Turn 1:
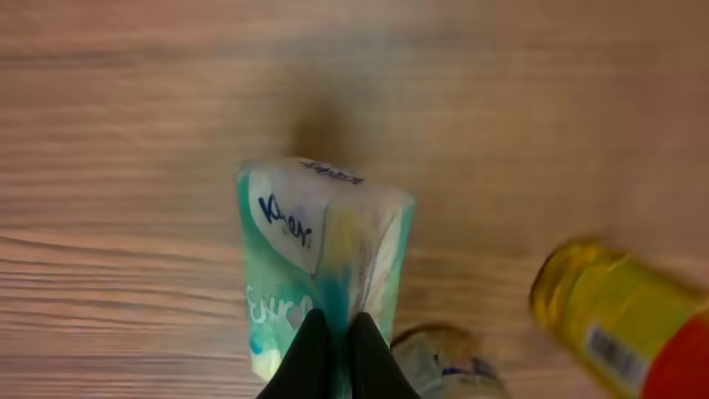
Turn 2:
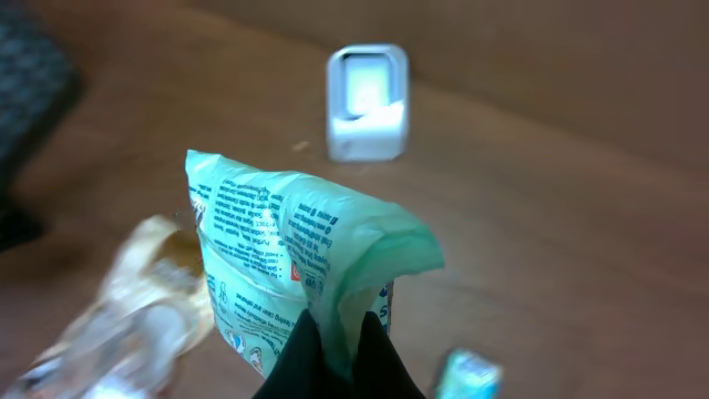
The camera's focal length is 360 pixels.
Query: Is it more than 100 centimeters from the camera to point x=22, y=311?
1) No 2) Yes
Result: 1
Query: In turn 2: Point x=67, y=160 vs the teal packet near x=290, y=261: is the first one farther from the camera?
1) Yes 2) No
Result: 1
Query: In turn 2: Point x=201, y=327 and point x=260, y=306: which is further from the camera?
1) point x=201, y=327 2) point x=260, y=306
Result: 1
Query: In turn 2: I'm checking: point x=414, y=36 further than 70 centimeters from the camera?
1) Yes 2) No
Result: 2
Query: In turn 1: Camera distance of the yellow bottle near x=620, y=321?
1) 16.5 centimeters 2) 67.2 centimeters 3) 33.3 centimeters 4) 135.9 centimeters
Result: 1
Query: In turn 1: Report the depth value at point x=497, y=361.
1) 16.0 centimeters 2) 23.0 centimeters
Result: 2
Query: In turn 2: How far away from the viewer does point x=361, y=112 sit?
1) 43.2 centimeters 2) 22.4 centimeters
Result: 1
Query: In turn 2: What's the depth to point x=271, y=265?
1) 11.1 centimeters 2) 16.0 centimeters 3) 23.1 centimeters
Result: 1
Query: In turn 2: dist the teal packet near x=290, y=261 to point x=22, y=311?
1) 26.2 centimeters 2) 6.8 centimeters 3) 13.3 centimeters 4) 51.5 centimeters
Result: 4
